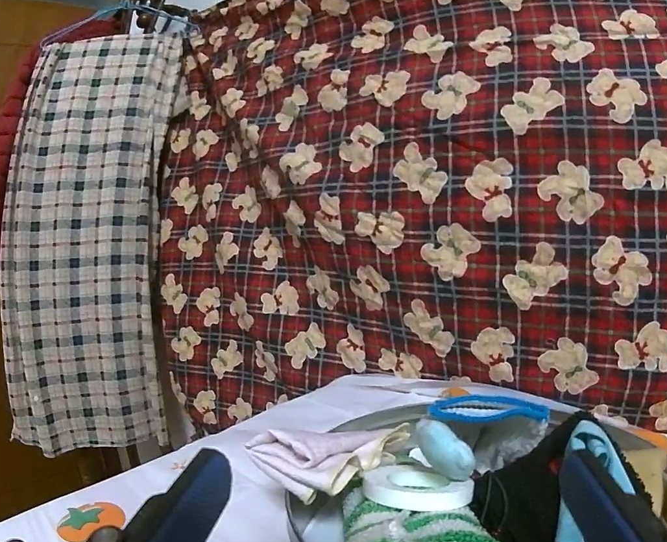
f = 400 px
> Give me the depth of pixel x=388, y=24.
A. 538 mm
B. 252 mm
A. 538 mm
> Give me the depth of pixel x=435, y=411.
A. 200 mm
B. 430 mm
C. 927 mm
A. 200 mm
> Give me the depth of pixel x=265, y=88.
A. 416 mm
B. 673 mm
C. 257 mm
B. 673 mm
